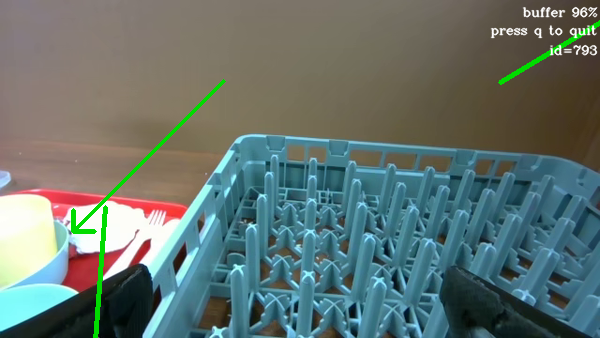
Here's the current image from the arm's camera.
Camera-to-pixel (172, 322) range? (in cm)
22.6 centimeters or so.
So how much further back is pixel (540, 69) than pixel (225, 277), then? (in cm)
My estimate is 17.9 centimeters.
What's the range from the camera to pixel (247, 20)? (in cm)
Roughly 52.1 centimeters from the viewpoint.
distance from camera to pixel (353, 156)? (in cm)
Pixel (353, 156) sits about 49.4 centimeters away.
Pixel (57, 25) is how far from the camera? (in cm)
I'd estimate 55.4 centimeters.
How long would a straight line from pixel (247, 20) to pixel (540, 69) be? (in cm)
I get 50.8 centimeters.
